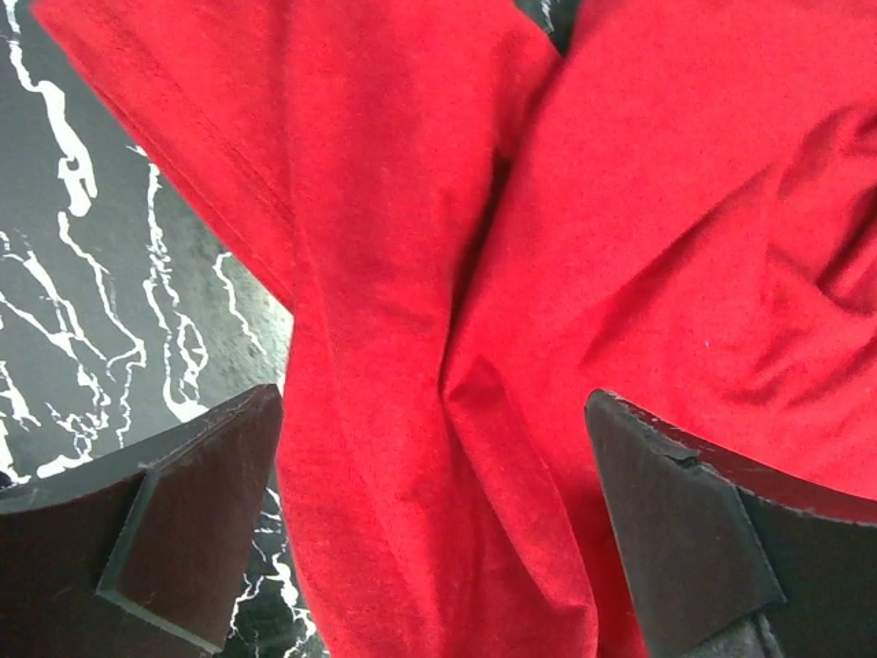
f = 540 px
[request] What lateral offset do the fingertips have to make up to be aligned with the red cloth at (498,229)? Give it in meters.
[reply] 0.023 m right
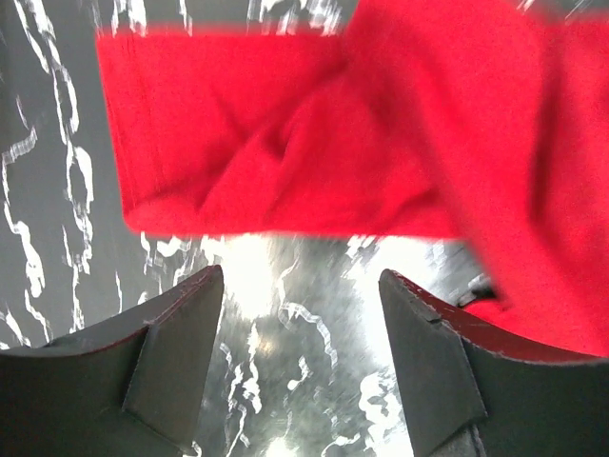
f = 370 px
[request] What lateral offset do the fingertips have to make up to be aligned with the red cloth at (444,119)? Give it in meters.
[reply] 0.060 m right
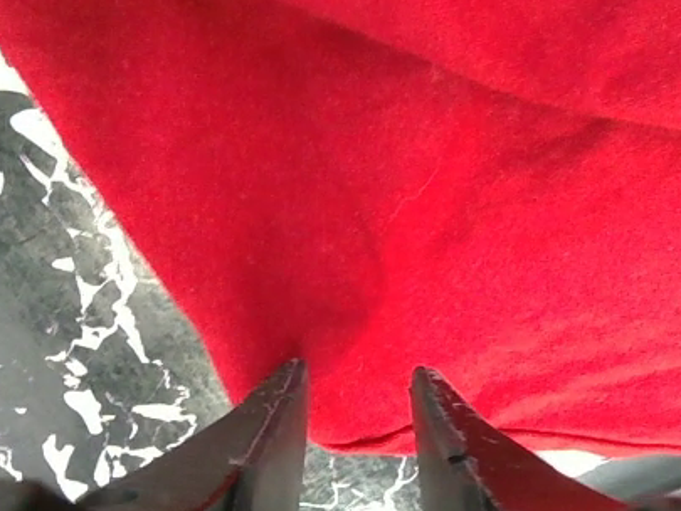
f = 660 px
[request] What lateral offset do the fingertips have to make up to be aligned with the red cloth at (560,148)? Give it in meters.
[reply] 0.046 m right
